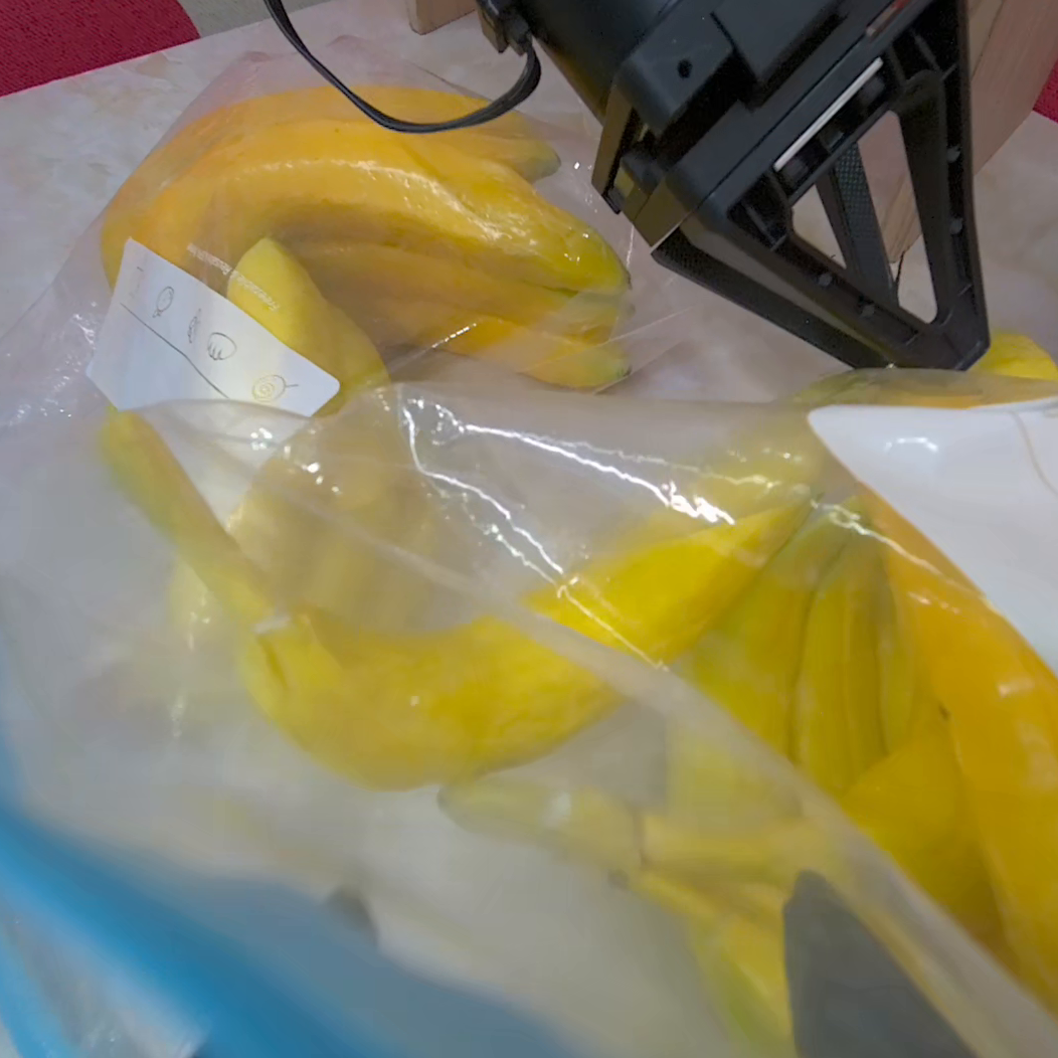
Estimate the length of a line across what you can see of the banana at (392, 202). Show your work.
Real size: about 14.6 cm
Edges: (160, 192), (563, 211)
Apparent size = sqrt((563 - 160)^2 + (211 - 192)^2) = 403 px
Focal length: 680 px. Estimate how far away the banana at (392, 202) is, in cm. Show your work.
Distance from the camera = focal length * real size / apparent size = 680 * 14.6 / 403 = 24.6 cm
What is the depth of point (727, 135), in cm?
14.6
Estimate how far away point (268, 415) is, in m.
0.20
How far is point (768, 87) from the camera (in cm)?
14.1
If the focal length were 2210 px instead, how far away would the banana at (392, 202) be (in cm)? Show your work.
Distance from the camera = focal length * real size / apparent size = 2210 * 14.6 / 403 = 80.1 cm
